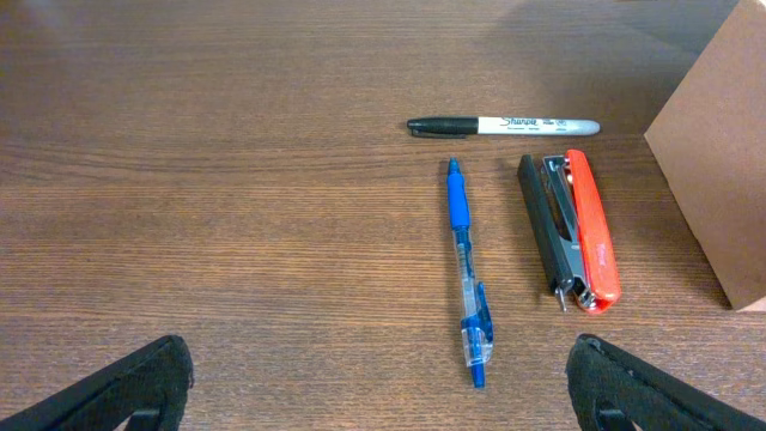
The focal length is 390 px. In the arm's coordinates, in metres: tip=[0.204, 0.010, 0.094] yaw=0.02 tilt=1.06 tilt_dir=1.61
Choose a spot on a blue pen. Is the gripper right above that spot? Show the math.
Blue pen: pixel (476, 321)
Where the gripper would land: (391, 416)
Gap right in the picture: about 0.045 m
Gap up in the picture: about 0.043 m
Picture right, in the arm's axes = (cos(yaw), sin(yaw)) = (cos(0.02), sin(0.02)) = (1.000, 0.020)
Picture up, in the arm's axes = (-sin(yaw), cos(yaw)) = (-0.020, 1.000)
Move = gap right * picture right + gap up * picture up = 0.045 * (1.000, 0.020) + 0.043 * (-0.020, 1.000) = (0.044, 0.044) m
Goal = tip + move = (0.204, 0.010) + (0.044, 0.044) = (0.248, 0.054) m
Distance to move = sqrt(0.044^2 + 0.044^2) = 0.062 m
Lined up (within 0.02 m)? 0.062 >= 0.02, so no
